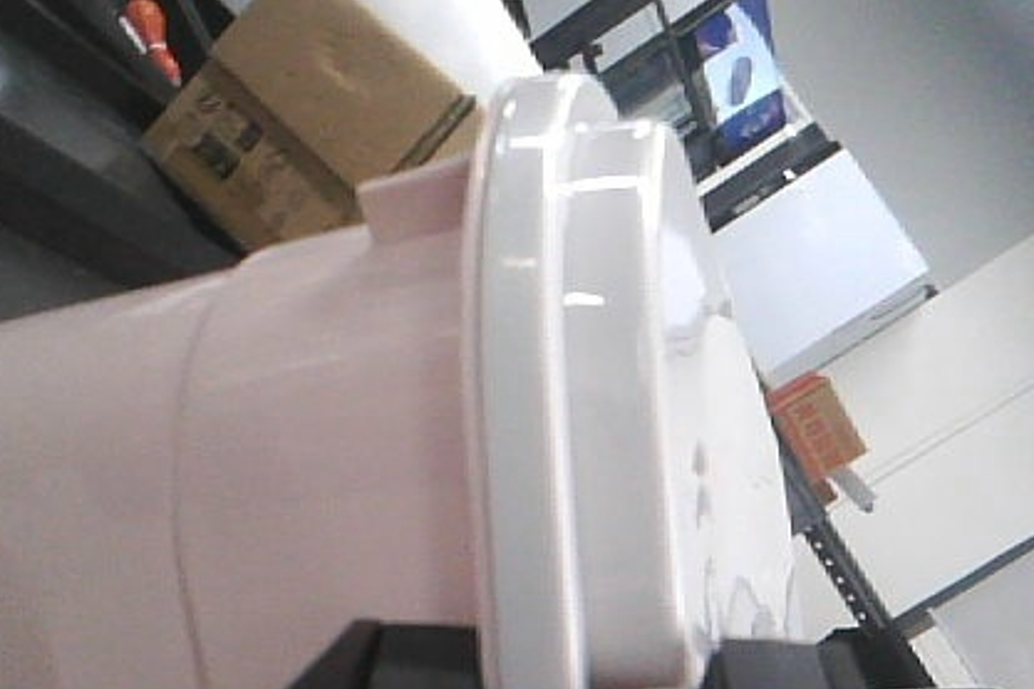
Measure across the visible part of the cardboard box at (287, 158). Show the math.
True span: about 23.3 cm
Edges: (227, 228), (394, 35)
Apparent span = sqrt((394 - 227)^2 + (228 - 35)^2) = 255 px
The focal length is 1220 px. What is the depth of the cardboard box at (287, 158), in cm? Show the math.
Distance from the camera = focal length * true span / apparent span = 1220 * 23.3 / 255 = 111.5 cm
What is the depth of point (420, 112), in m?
1.10
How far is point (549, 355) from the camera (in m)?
0.11
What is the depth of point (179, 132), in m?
1.13
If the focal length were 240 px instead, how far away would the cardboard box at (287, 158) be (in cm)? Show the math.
Distance from the camera = focal length * true span / apparent span = 240 * 23.3 / 255 = 21.9 cm
